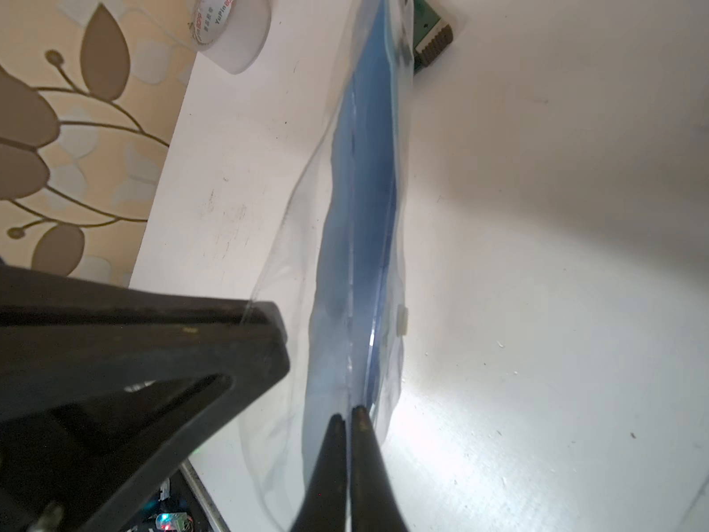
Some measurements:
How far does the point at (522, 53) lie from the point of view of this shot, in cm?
Roughly 20.9 centimeters
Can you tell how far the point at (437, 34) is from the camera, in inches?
Roughly 8.8 inches
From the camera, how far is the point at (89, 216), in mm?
Roughly 472 millimeters
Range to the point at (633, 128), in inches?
Roughly 7.0 inches
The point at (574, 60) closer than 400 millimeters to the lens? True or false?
True
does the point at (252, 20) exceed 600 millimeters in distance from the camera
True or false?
False
